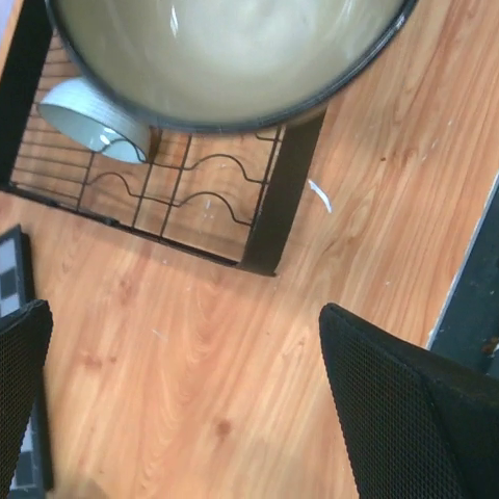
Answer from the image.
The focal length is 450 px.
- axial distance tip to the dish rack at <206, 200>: 22.9 cm
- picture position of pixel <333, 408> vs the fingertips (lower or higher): lower
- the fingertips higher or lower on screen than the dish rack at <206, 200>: lower
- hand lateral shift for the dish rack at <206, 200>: right by 1.6 cm
